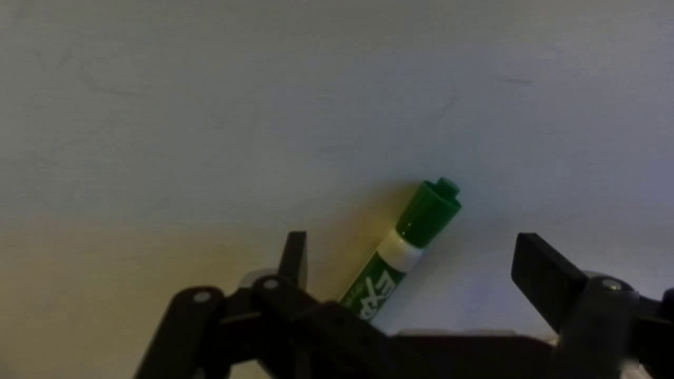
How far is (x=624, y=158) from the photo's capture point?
0.16 meters

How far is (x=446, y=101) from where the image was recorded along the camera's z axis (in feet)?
0.49

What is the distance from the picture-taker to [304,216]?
171mm

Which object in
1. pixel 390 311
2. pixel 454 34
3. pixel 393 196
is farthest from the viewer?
pixel 390 311

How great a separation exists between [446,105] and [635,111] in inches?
2.96

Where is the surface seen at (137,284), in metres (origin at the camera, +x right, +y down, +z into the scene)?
(-0.097, 0.044, 0.185)

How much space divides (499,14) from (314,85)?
7.1cm

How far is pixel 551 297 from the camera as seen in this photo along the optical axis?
13.3cm

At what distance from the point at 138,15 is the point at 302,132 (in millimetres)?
71

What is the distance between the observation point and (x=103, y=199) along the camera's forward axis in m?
0.17

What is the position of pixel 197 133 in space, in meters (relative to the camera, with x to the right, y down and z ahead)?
(-0.057, -0.023, 0.155)

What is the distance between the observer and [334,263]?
18.1cm

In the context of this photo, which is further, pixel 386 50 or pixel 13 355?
pixel 13 355

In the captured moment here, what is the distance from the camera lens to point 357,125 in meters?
0.15

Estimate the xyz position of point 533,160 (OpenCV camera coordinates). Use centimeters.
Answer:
(8.1, -1.3, 16.1)

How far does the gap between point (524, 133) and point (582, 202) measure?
0.04m

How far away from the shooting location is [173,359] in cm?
8.5

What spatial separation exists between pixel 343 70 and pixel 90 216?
4.99 inches

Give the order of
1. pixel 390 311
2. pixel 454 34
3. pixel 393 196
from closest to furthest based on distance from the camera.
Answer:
pixel 454 34 → pixel 393 196 → pixel 390 311

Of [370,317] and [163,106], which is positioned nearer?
[163,106]

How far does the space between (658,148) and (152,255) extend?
0.735ft

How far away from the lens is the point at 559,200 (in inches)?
6.64
